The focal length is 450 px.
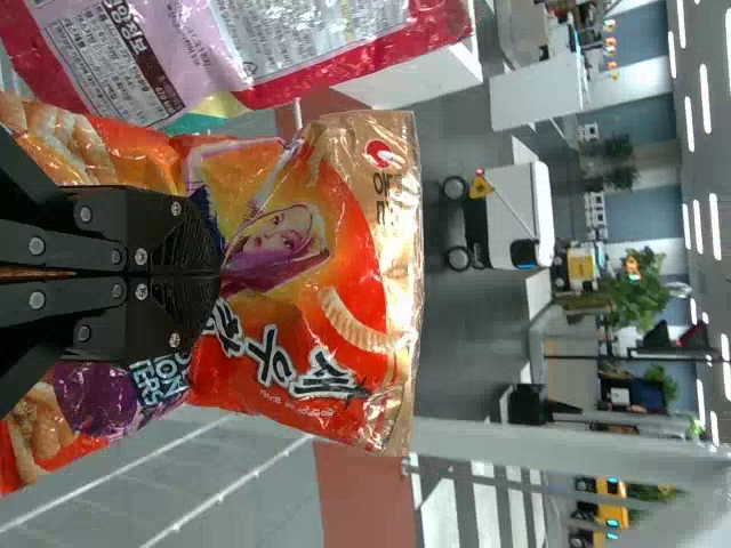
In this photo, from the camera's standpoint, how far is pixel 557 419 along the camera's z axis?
4.35 metres

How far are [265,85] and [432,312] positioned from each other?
2.97 m

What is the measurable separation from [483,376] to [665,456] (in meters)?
3.94

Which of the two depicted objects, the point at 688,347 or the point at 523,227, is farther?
the point at 688,347

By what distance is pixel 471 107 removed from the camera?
13.615 feet

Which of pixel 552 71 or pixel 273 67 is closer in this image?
pixel 273 67

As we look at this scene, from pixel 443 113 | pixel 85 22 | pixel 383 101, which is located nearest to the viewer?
pixel 85 22

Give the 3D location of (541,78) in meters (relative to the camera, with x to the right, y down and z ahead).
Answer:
(1.707, -1.933, 4.458)

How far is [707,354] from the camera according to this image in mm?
4675

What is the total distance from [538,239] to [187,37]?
3.02 meters

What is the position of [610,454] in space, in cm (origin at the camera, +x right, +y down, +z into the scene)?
(10.6, 8.1, 19.7)

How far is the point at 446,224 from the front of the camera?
3398 millimetres

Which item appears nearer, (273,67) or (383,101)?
(273,67)

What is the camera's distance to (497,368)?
4283mm

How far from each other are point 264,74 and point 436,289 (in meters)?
3.04

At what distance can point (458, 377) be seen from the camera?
3.46 metres

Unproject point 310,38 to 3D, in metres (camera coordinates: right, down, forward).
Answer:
(-0.032, -0.122, 0.234)

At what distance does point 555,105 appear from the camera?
173.41 inches

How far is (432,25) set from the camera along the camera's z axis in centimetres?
24.9

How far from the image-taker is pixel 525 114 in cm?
458.6

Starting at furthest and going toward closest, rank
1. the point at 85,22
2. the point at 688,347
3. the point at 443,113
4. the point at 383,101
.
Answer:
the point at 688,347, the point at 443,113, the point at 383,101, the point at 85,22

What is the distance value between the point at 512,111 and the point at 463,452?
16.296 ft

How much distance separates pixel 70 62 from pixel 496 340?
4.38 metres
